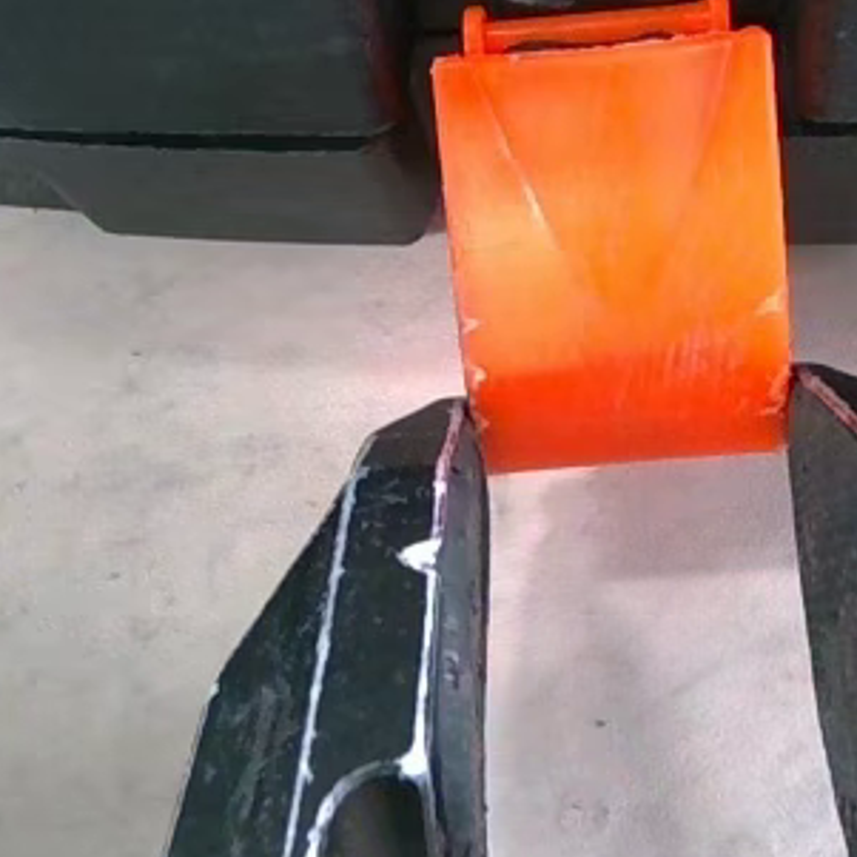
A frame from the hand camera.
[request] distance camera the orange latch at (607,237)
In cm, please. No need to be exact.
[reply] 9 centimeters
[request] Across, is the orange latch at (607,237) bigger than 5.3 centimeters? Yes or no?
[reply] no
